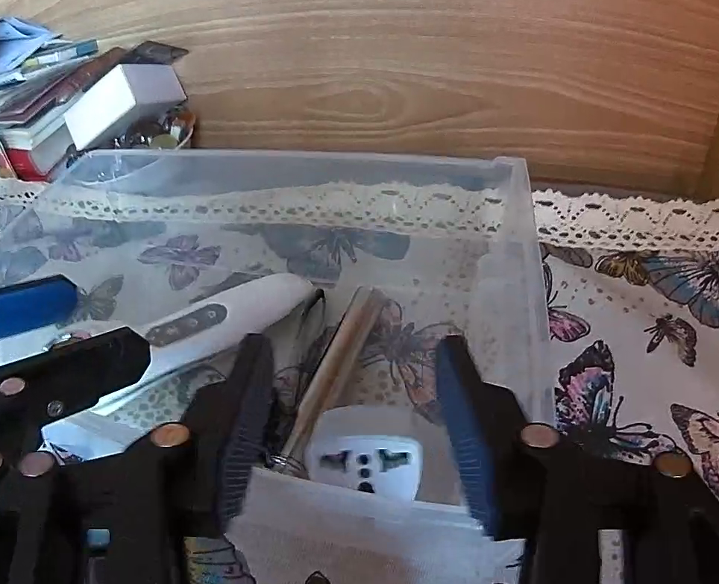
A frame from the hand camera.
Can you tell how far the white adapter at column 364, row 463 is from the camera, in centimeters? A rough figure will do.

14 centimeters.

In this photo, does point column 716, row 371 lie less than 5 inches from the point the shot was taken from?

No.

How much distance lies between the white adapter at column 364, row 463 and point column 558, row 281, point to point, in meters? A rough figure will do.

0.16 meters.

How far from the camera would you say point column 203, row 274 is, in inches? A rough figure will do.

10 inches.

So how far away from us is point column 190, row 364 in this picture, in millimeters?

202 millimeters.

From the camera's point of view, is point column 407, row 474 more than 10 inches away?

No.

